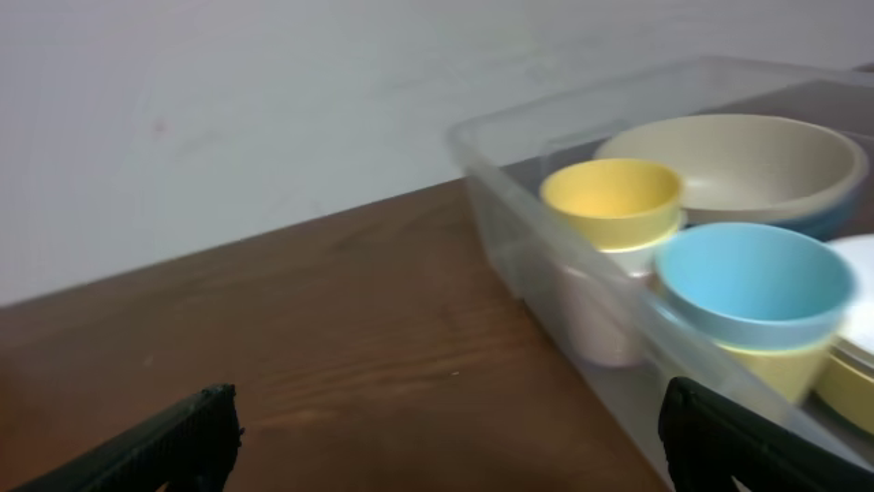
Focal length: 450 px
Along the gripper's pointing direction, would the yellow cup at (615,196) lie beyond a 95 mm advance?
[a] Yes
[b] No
a
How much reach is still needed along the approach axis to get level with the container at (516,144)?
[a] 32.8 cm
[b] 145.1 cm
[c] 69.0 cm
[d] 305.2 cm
a
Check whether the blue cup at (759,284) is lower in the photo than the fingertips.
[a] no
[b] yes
a
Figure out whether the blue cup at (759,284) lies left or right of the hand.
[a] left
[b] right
b
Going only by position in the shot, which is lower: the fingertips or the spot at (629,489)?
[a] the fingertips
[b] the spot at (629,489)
b
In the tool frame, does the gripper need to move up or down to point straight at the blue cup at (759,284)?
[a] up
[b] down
b
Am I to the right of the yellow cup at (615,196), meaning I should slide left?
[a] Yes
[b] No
b
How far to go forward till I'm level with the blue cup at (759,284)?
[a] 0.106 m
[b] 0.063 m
a
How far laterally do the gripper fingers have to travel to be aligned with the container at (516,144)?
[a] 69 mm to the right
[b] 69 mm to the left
a
